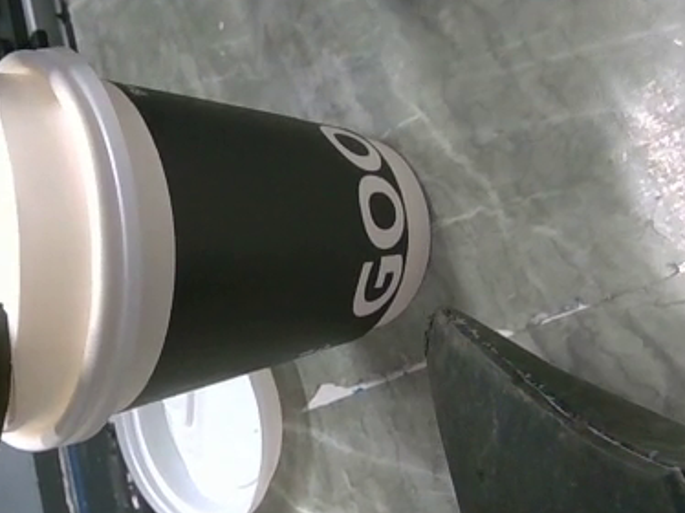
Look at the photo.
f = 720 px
### What's the forward offset of the lid located at x=200, y=451 from the fingertips along the tool axis?
(A) 2.2 cm (B) 6.5 cm (C) 1.3 cm (D) 3.8 cm
D

### can u tell if the lid located at x=200, y=451 is left or right of gripper
(A) right (B) left
B

